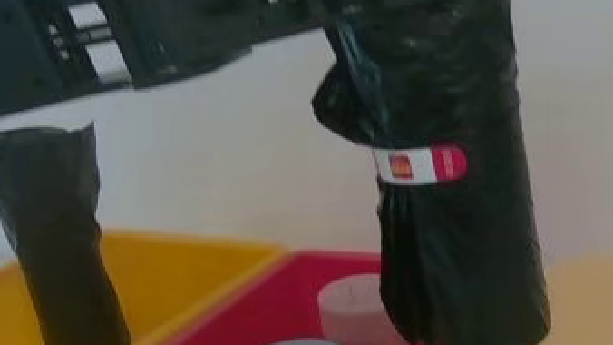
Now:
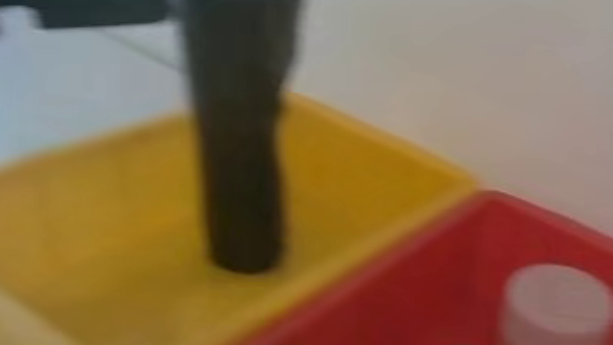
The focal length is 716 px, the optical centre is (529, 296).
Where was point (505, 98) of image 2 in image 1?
[349, 186]
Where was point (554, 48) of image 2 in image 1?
hidden
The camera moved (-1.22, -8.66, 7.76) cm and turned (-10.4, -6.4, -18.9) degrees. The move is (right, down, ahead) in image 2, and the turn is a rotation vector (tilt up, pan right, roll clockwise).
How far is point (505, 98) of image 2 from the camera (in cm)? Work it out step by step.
In image 1: (349, 186)
Lens distortion: small
With the camera's turn undone = (349, 186) rotated by (10.4, 6.4, 18.9) degrees = (492, 11)
Shift in y = 11 - 98 = -87 px
Pixels from centre = 11 - 296 = -285 px
Depth = (focal length * move down - pixels from centre * move ahead) / shift = (716 * (-8.66) - (-285) * 7.76) / (-87) = (-6200.56 - (-2211.6)) / (-87) = -3988.96 / (-87) = 45.9 cm
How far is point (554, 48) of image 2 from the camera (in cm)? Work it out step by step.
In image 1: hidden, so can't triangulate
Depth ~ 42.8 cm
